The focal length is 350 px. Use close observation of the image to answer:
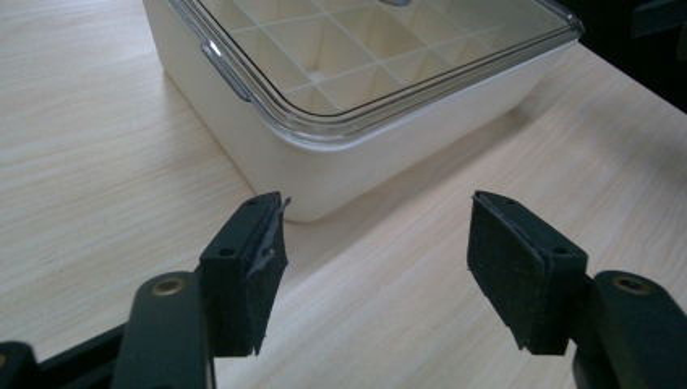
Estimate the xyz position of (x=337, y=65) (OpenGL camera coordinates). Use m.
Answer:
(-0.005, 0.103, -0.281)

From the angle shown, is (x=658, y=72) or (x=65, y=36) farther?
(x=658, y=72)

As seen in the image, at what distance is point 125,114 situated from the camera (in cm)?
23.1

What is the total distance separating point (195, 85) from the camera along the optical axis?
216 millimetres

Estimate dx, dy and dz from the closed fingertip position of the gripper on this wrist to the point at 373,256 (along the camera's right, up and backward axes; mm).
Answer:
(9, -30, -102)

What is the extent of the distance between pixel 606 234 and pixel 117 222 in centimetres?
34.2

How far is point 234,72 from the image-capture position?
0.16 metres

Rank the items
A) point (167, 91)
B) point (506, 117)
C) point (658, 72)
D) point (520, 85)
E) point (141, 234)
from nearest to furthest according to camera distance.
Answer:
point (141, 234) → point (167, 91) → point (520, 85) → point (506, 117) → point (658, 72)

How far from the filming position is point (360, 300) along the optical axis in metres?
0.20

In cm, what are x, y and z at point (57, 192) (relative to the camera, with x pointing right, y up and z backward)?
(-15.7, 0.2, -19.1)

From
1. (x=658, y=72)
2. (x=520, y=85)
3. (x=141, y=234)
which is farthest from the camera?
(x=658, y=72)

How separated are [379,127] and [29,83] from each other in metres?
0.23

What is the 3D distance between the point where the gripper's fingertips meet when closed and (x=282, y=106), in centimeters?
6.8

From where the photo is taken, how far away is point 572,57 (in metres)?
0.45

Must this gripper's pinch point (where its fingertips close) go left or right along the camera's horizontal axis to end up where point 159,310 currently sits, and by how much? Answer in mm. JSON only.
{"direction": "left", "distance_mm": 42}

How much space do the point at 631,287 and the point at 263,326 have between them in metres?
0.07

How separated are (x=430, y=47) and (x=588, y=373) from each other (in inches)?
10.23

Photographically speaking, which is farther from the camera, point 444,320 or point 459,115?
point 459,115

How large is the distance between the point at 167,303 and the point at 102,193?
0.17 m

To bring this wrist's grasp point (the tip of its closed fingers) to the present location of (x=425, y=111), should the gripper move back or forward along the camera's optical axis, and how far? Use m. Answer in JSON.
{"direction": "forward", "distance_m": 0.069}

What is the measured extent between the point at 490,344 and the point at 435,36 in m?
0.27

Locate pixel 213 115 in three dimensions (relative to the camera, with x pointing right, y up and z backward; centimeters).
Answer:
(-8.0, 4.8, -21.4)

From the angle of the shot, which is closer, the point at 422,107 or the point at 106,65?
the point at 422,107

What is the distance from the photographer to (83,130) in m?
0.22

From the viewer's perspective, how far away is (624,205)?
0.30m

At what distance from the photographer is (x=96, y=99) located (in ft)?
0.76

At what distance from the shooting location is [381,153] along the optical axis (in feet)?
0.63
